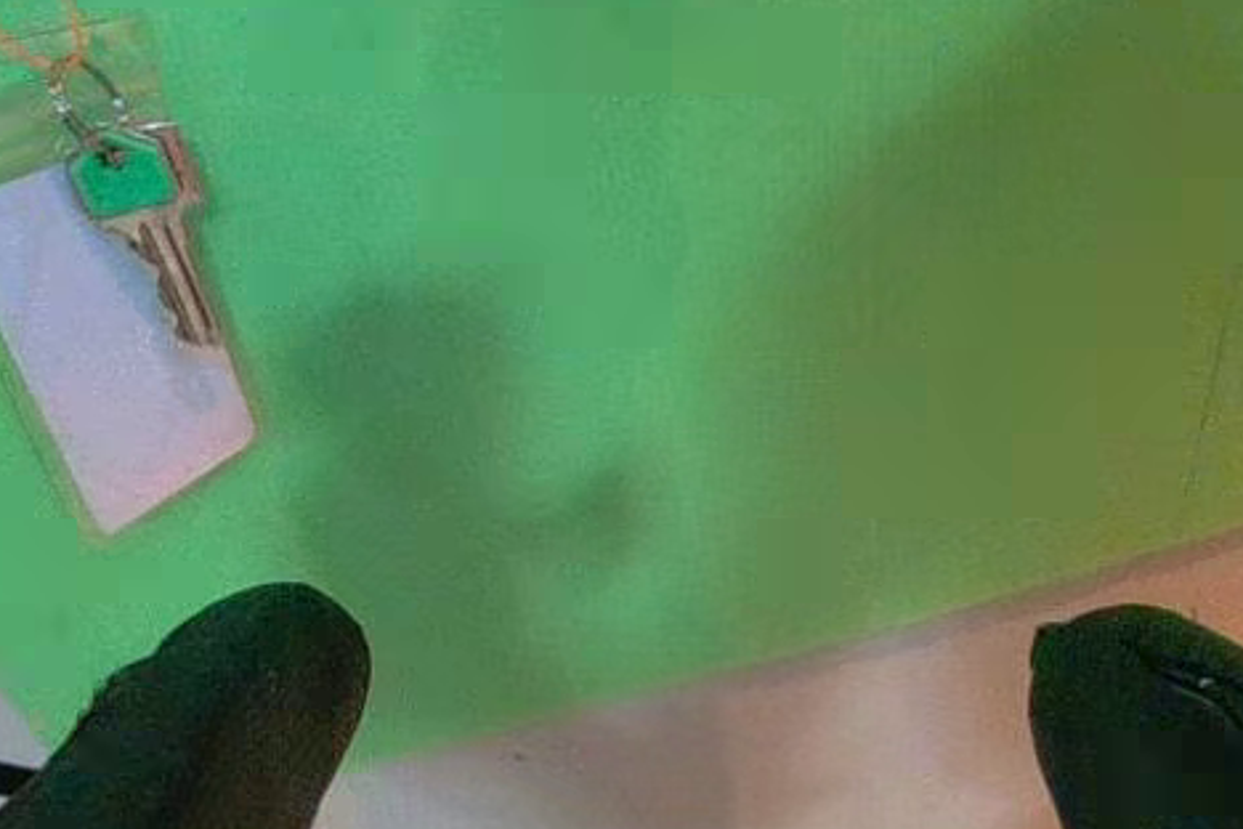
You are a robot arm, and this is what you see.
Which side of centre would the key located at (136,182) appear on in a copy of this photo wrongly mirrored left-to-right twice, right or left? Left.
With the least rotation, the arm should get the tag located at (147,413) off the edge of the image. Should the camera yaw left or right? Right.
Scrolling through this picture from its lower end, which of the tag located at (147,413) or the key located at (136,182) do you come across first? The tag.
